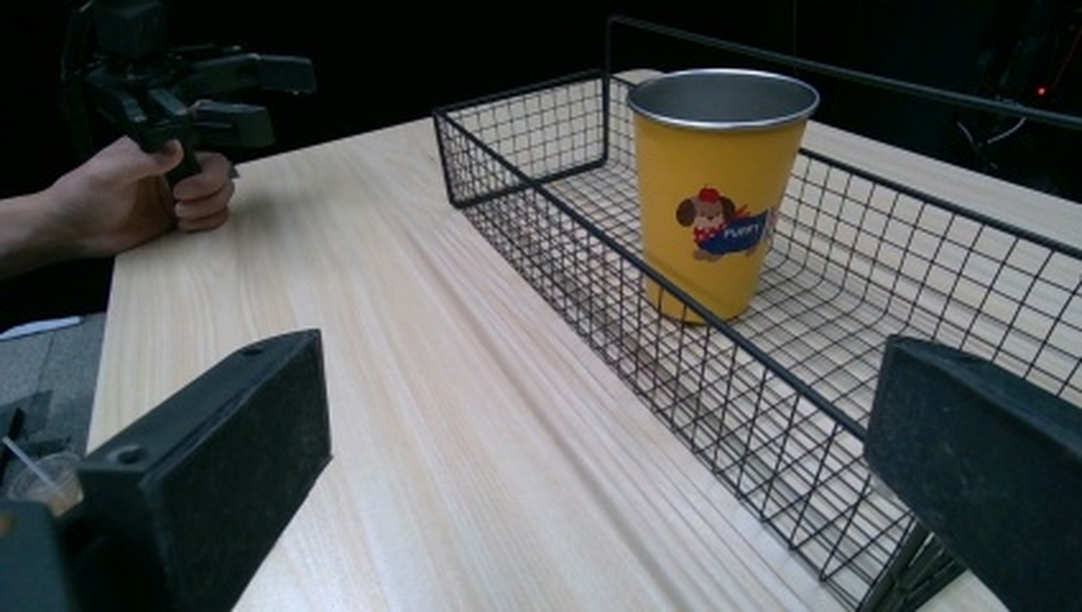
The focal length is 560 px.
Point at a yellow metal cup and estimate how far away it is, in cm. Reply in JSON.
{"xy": [720, 189], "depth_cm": 24.2}
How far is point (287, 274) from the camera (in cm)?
37.8
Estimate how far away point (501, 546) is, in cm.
21.1
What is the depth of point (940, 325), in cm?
28.8
